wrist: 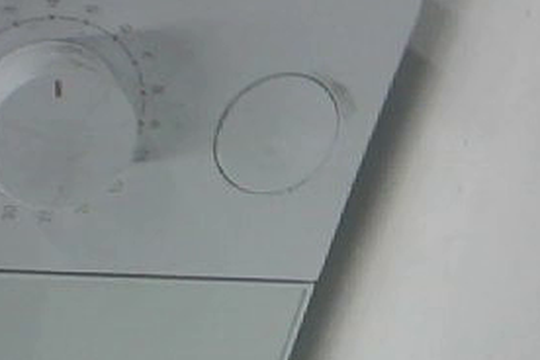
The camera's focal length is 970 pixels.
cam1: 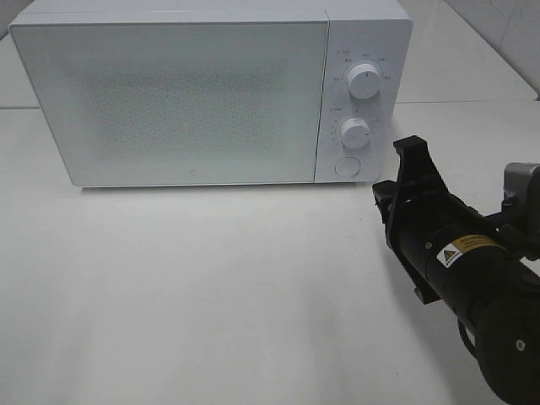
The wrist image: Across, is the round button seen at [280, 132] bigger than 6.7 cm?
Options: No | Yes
No
